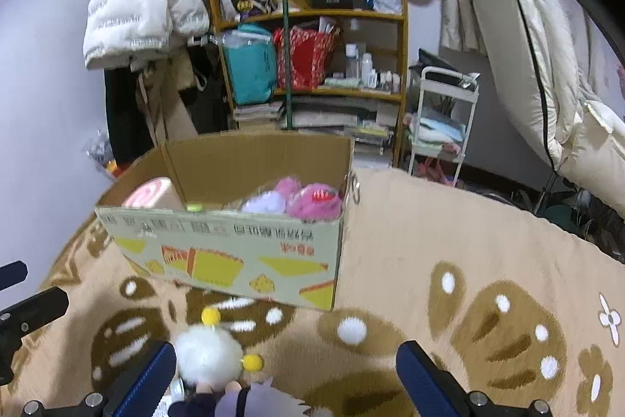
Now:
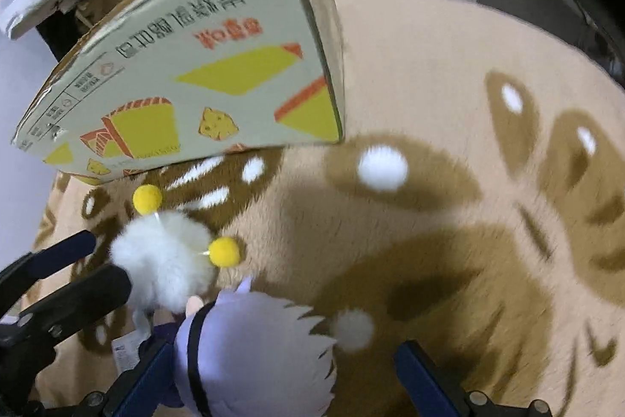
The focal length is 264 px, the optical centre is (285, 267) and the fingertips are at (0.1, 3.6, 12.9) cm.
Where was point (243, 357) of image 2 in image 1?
[268, 416]
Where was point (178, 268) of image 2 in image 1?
[226, 364]
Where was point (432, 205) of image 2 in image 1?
[377, 354]
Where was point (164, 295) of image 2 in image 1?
[210, 377]
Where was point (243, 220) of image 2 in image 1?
[264, 345]
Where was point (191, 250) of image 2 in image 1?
[234, 356]
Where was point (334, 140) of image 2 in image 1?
[328, 310]
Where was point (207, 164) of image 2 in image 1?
[241, 301]
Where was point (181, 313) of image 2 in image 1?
[220, 390]
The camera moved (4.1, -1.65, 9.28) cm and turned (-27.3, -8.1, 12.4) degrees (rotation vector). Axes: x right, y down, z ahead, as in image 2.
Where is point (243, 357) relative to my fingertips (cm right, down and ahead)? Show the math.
Match in image 1: (268, 416)
Lens distortion: too large to triangulate
Estimated depth ≈ 9.2 cm
Right of the camera ≈ -1.6 cm
Down from the camera ≈ 3.3 cm
From the fingertips = (right, down, depth) - fingertips = (-1.6, 3.3, 9.2) - (0.1, 3.6, 12.9) = (-1.7, -0.3, -3.7) cm
Would the fingertips close on that exact spot? maybe
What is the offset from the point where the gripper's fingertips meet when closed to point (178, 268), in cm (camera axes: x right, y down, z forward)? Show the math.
Match in image 1: (226, 364)
Lens distortion: small
Without the rotation = (226, 364) rotated by (27.3, 8.1, -12.4) degrees = (274, 240)
Parallax in x = 274 - 178 = 96 px
Pixels from centre = 274 - 285 = -11 px
Depth = (focal length * move right - pixels from centre * move ahead) / parallax = (264 * 4.1 - (-11) * 9.28) / 96 = (1082.4 - (-102.08)) / 96 = 1184.48 / 96 = 12.3 cm
Right of the camera ≈ -5.3 cm
Down from the camera ≈ 0.1 cm
From the fingertips = (right, down, depth) - fingertips = (-5.3, 0.1, 12.3) - (0.1, 3.6, 12.9) = (-5.4, -3.5, -0.6) cm
Would the fingertips close on that exact spot? no
